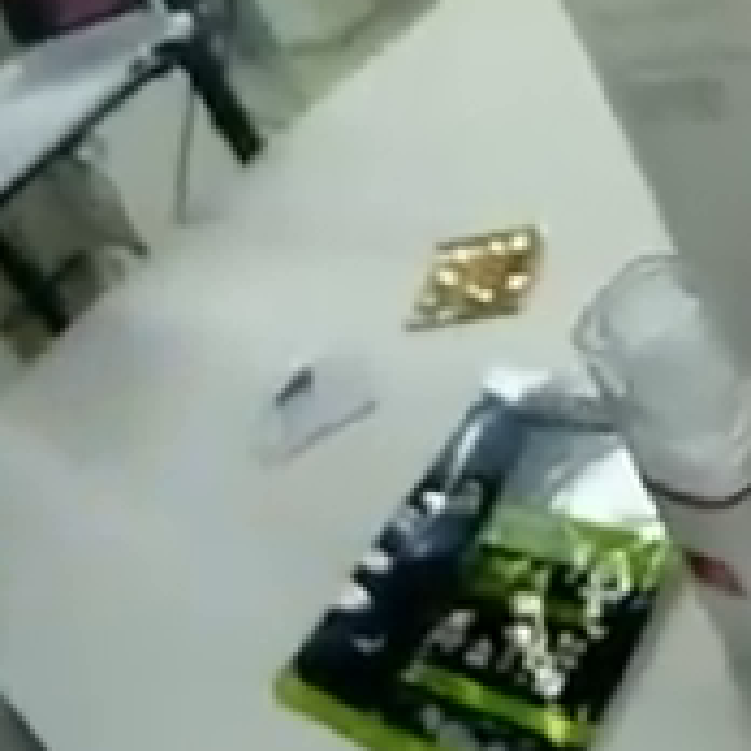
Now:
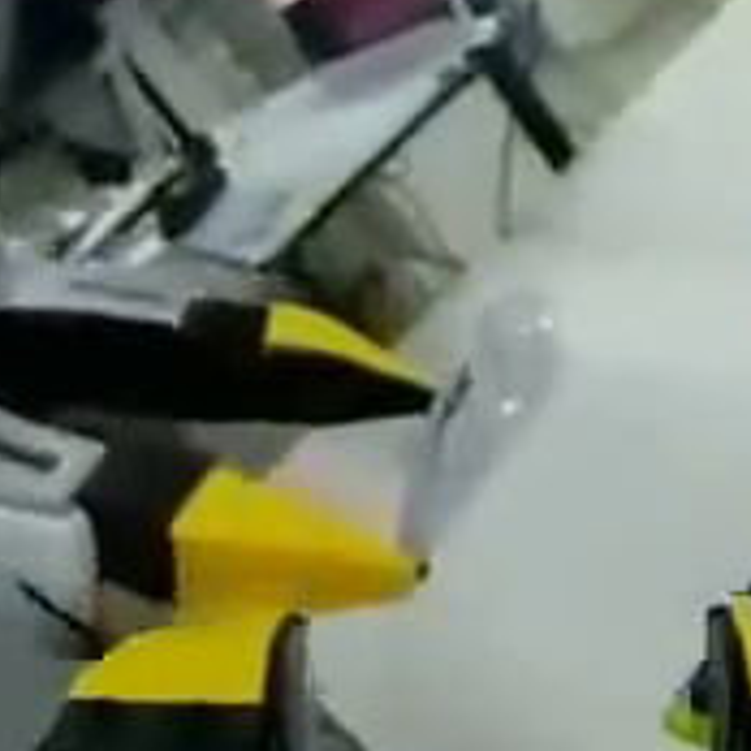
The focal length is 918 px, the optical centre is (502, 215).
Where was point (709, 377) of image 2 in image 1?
[344, 373]
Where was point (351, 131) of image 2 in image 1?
[40, 116]
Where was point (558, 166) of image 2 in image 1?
[245, 158]
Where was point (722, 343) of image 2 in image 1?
[359, 341]
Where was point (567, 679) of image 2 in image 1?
[195, 651]
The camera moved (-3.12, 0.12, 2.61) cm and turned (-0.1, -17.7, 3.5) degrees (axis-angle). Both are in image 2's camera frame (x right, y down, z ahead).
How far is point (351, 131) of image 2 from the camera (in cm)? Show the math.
Match in image 1: (40, 116)
Lens distortion: too large to triangulate
Estimated depth: about 72.3 cm
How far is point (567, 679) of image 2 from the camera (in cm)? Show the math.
Match in image 1: (195, 651)
Lens distortion: too large to triangulate
Estimated depth: about 30.3 cm
